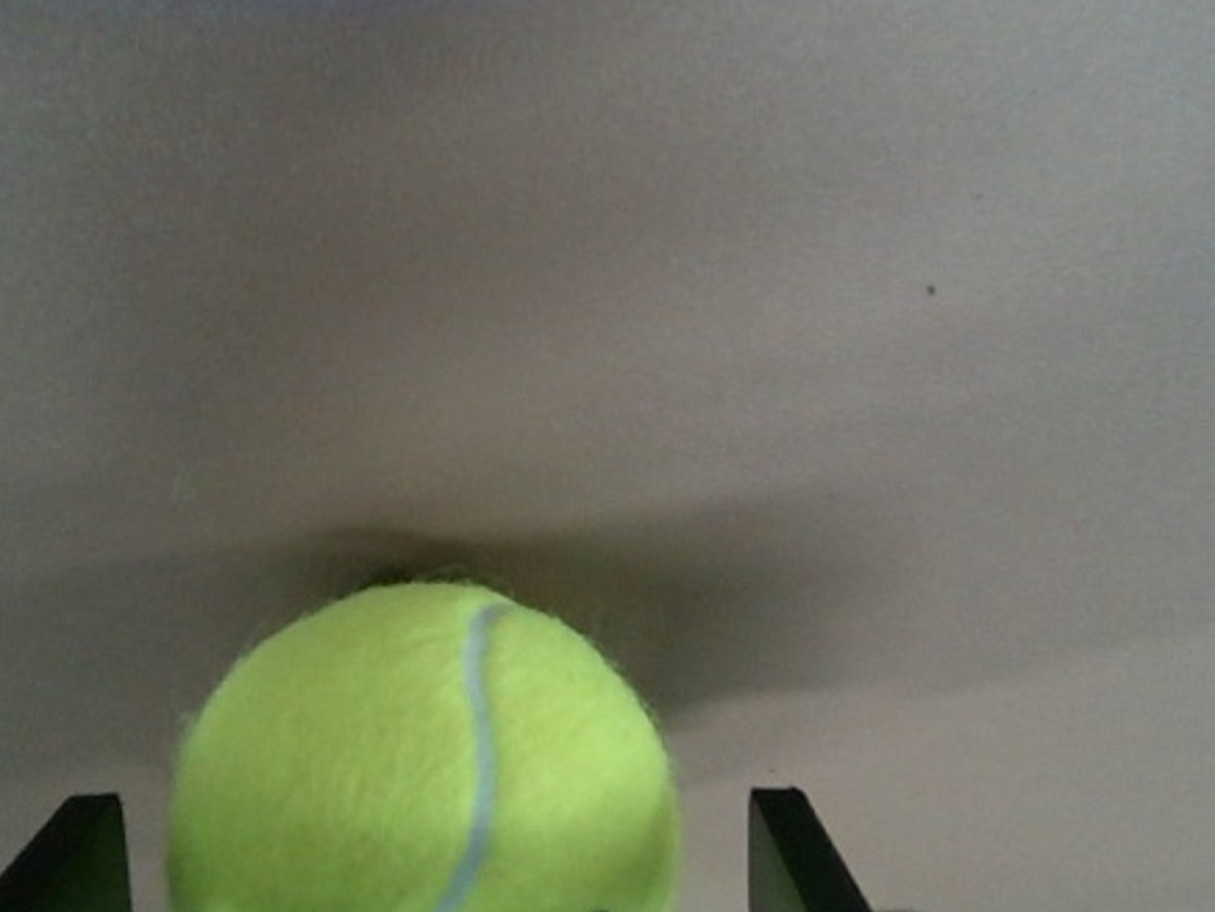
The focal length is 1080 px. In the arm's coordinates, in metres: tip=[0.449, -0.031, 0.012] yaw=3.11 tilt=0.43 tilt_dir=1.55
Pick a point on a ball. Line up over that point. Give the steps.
Ball: at (426, 821)
Where the gripper would land: (443, 714)
Error right in the picture ≈ 0.001 m
Error up in the picture ≈ 0.033 m (as if seen from straight overhead; perspective puts the point's pixel below the landing spot)
Picture right, in the arm's axes = (cos(yaw), sin(yaw)) = (cos(3.11), sin(3.11)) = (-1.000, 0.032)
Picture up, in the arm's axes = (-sin(yaw), cos(yaw)) = (-0.032, -1.000)
Move = error right × picture right + error up × picture up = 0.001 × (-1.000, 0.032) + 0.033 × (-0.032, -1.000) = (-0.002, -0.033) m
Goal = tip + move = (0.449, -0.031) + (-0.002, -0.033) = (0.447, -0.064) m
Length of the move = √((-0.002)² + (-0.033)²) = 0.033 m
Already lined up (within 0.02 m)? 0.033 ≥ 0.02, so no
